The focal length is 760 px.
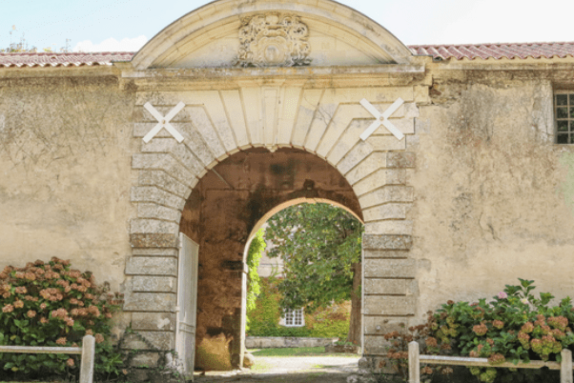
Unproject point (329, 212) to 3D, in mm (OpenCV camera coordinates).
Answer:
(1245, 631, 22444)

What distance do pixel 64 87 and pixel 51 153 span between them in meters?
1.01

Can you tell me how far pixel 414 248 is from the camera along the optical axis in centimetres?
1032

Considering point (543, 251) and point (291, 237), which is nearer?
point (543, 251)

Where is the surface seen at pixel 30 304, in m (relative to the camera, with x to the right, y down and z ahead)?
(-3.33, 1.47, 9.83)

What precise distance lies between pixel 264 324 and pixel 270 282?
1.73 meters

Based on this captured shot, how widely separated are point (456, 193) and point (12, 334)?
20.3ft

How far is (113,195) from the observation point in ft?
35.5

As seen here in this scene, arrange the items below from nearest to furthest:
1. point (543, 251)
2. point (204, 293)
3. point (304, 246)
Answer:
1. point (543, 251)
2. point (204, 293)
3. point (304, 246)

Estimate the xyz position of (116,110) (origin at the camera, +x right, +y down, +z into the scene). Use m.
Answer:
(-2.47, -1.18, 11.04)

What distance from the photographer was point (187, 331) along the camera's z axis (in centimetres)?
1162

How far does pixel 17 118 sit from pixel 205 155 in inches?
114

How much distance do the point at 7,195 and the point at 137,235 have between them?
82.1 inches

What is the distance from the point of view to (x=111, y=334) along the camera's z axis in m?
10.4

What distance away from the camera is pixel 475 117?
1065 centimetres

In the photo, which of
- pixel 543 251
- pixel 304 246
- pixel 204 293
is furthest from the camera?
pixel 304 246

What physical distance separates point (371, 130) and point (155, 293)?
374 centimetres

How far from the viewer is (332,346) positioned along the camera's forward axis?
2336 centimetres

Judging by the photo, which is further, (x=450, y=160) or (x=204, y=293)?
(x=204, y=293)

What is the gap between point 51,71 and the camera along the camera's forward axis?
11087 millimetres

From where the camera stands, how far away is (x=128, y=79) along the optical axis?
10951 mm

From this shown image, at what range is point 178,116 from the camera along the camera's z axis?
10.9 meters
